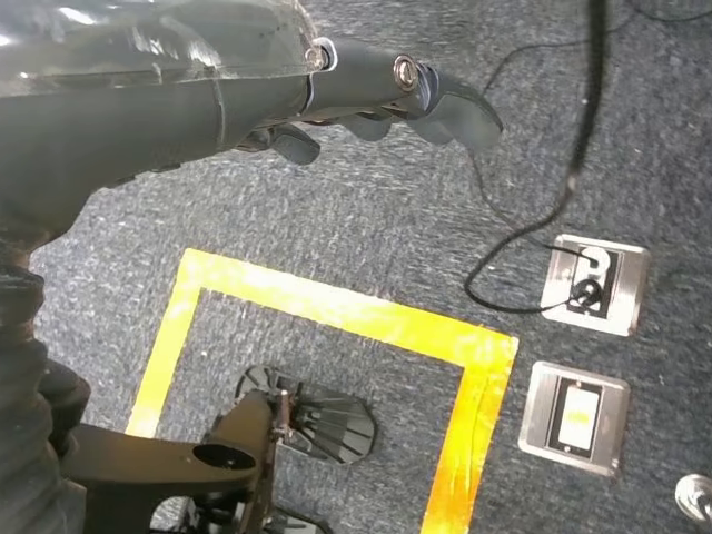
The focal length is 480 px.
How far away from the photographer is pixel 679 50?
62.6cm

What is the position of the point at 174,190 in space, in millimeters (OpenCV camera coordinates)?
(-344, -145, 921)

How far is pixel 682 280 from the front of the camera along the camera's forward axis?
0.577 m

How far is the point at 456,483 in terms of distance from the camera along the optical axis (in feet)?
2.076

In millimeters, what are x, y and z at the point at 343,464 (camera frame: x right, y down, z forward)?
(-17, 282, 687)

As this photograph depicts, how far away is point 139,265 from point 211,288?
0.181 metres

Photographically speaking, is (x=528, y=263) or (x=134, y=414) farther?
(x=134, y=414)

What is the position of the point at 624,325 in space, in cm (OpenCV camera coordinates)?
(34.0, 7.4, 59.2)

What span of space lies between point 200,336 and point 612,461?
0.647m

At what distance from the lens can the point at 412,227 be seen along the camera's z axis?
72.3cm

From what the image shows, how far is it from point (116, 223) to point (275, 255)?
0.383m

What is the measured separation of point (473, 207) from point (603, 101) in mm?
229

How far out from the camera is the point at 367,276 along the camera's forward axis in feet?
2.415

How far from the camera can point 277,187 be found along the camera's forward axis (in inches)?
32.70

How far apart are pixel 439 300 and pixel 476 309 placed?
0.054m

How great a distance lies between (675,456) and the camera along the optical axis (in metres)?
0.547

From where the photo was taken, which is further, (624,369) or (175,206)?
(175,206)

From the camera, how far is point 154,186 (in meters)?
0.945

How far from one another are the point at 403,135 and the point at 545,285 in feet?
1.046

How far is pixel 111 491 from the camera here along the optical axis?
10.18 inches

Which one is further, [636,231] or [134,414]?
[134,414]
